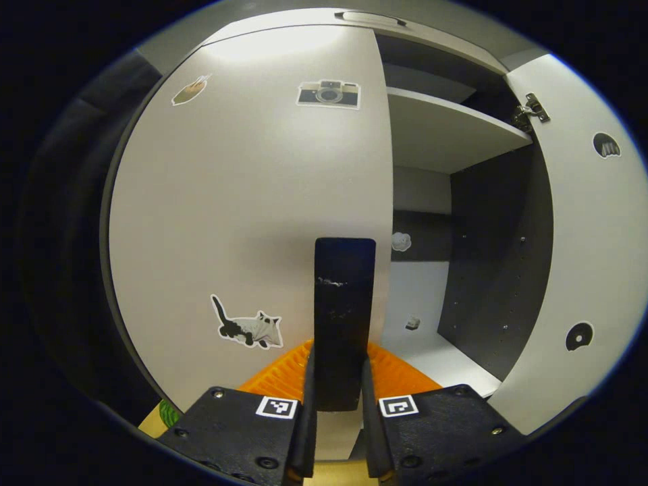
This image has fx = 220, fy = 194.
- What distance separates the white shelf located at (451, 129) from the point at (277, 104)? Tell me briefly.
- About 0.222 m, straight-line.
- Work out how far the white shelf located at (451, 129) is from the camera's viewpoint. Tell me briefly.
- The depth is 0.207 m.
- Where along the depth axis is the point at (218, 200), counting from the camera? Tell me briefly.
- 0.126 m.
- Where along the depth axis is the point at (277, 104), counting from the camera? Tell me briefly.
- Close to 0.123 m.
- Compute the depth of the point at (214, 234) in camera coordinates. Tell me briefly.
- It's about 0.127 m away.
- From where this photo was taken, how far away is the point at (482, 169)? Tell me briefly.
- Roughly 0.293 m.
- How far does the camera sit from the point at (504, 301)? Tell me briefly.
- About 0.243 m.
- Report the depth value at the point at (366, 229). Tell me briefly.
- 0.126 m.
